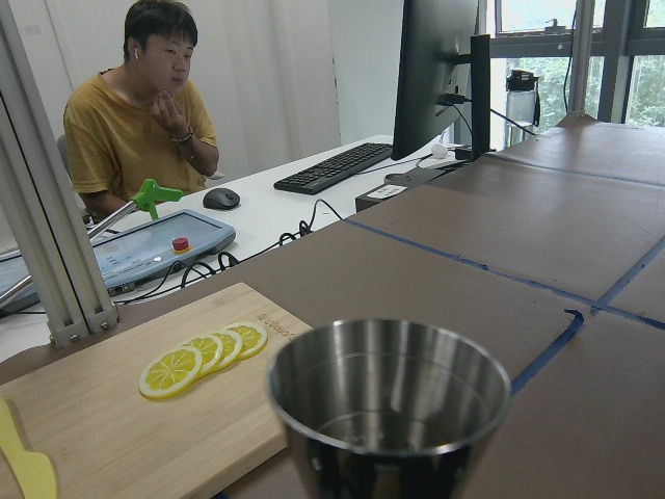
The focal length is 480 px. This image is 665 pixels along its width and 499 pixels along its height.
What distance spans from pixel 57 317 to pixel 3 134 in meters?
0.188

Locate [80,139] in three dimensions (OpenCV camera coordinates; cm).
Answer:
(-77.1, -34.3, 147.2)

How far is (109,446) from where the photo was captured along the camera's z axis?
368mm

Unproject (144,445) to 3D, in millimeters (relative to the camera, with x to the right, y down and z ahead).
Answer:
(-143, 147, 366)

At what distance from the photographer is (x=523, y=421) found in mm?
373

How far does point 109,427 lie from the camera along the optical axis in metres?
0.387

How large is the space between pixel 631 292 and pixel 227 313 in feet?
1.426

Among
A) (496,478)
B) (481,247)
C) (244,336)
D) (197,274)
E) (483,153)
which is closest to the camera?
(496,478)

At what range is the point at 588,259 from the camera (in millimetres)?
588

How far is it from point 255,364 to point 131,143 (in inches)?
52.24

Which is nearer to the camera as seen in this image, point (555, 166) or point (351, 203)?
point (555, 166)

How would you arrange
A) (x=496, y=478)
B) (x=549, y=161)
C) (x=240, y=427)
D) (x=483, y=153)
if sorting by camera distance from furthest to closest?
(x=483, y=153), (x=549, y=161), (x=240, y=427), (x=496, y=478)

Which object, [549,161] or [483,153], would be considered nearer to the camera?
[549,161]

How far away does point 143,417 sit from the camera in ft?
1.292

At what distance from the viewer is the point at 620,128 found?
1118mm

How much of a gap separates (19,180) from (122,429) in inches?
9.95

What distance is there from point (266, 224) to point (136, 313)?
53.8 centimetres

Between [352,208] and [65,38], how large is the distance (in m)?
1.765

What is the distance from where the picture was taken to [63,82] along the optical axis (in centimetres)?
213.3

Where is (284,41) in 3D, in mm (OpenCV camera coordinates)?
(-243, -1048, 2398)

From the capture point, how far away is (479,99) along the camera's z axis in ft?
3.495

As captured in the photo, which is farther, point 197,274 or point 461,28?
point 461,28

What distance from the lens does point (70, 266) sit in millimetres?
500
